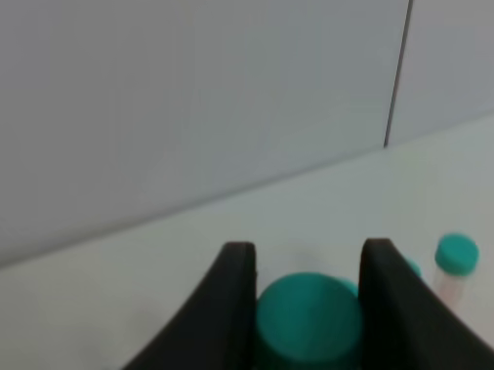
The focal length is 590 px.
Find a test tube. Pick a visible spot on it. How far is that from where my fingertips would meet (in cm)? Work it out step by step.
Where the fingertips would meet: at (309, 283), depth ≈ 12.4 cm
Test tube: at (308, 331), depth ≈ 10.6 cm
Ahead = object depth − fingertip depth = 10.6 − 12.4 = -1.8 cm
Right of the fingertips ≈ -0.1 cm
Down from the fingertips ≈ 0.4 cm
Straight-line distance = √(ahead² + right² + down²) = √((-1.8)² + (-0.1)² + 0.4²) = 1.8 cm
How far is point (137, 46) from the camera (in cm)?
37.3
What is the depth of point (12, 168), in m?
0.38
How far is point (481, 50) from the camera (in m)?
0.54
